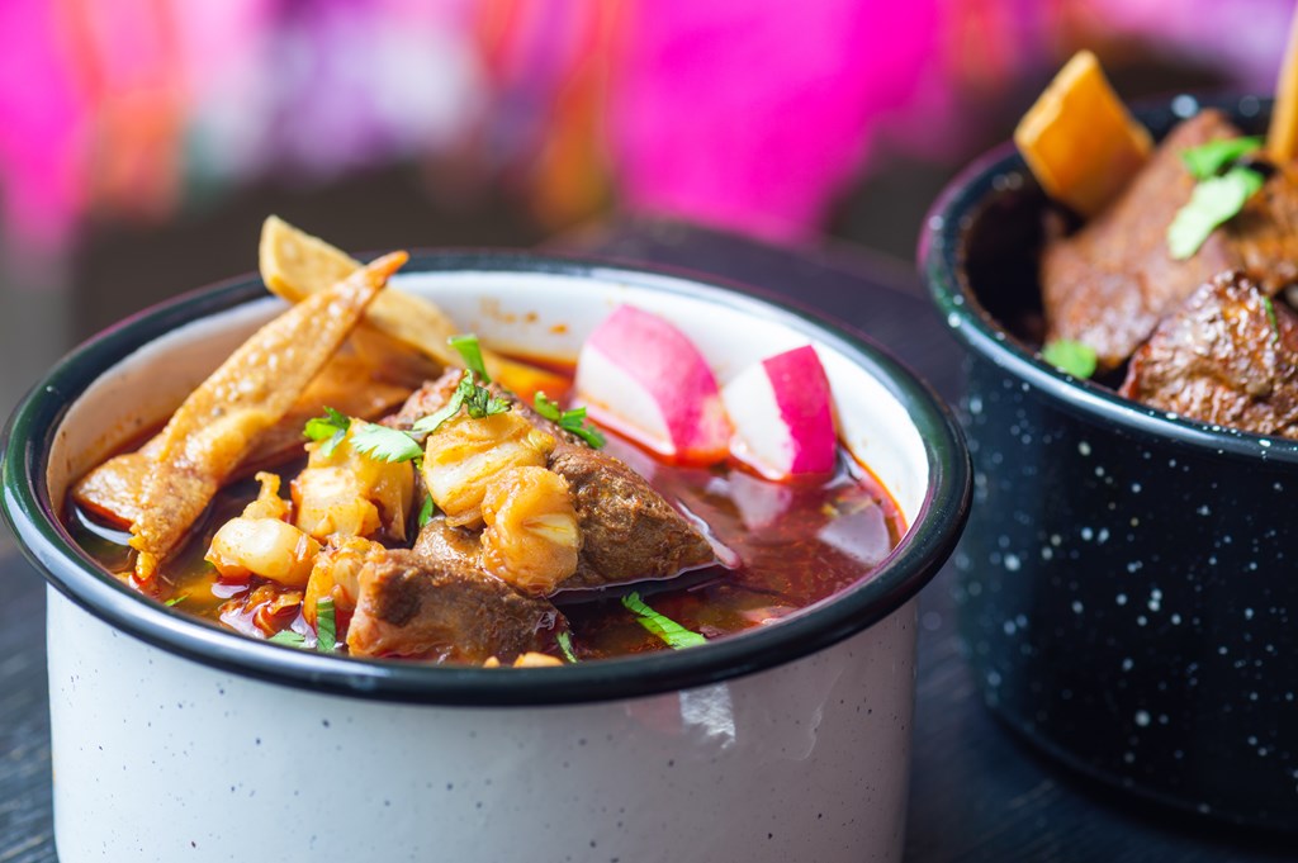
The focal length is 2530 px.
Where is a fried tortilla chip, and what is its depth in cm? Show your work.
Location: (244, 408)
Endpoints: (131, 545), (396, 252)
Span in the image = sqrt((396 - 131)**2 + (545 - 252)**2) = 395 px
Real span ~ 5.0 cm
Distance from the camera = focal length * real span / span in the image = 2530 * 5.0 / 395 = 32.0 cm
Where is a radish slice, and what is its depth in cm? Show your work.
Location: (653, 388)
Endpoints: (595, 330), (724, 456)
Span in the image = sqrt((724 - 595)**2 + (456 - 330)**2) = 180 px
Real span ~ 2.4 cm
Distance from the camera = focal length * real span / span in the image = 2530 * 2.4 / 180 = 33.7 cm
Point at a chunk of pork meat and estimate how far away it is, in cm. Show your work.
Location: (598, 502)
Endpoints: (430, 383), (697, 568)
Span in the image = sqrt((697 - 430)**2 + (568 - 383)**2) = 325 px
Real span ~ 3.8 cm
Distance from the camera = focal length * real span / span in the image = 2530 * 3.8 / 325 = 29.6 cm
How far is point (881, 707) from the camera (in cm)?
28.7
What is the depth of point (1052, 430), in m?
0.328
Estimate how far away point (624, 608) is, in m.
0.297
